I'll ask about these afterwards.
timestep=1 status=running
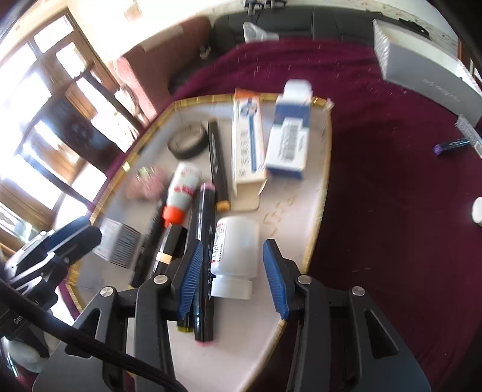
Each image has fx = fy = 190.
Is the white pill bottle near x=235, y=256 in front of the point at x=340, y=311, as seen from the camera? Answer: no
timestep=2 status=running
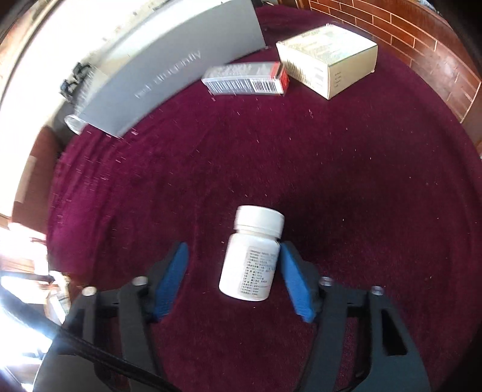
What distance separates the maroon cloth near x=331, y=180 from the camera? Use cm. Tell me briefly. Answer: Looks like 12.5cm.
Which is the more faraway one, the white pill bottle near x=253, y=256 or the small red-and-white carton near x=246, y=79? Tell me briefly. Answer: Farther: the small red-and-white carton
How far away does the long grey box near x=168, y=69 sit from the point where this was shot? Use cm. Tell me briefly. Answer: I'd estimate 18.6cm.
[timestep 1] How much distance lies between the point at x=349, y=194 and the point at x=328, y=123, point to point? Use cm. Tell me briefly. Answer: Roughly 7.1cm.
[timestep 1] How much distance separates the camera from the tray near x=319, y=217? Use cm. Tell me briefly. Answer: The camera is 11.1cm from the tray near x=319, y=217.
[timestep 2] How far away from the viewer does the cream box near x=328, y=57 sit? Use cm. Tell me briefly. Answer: 11.0cm from the camera.
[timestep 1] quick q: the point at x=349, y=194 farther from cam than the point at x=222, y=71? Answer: no
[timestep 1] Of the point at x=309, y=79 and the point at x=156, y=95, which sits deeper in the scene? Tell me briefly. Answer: Farther: the point at x=156, y=95
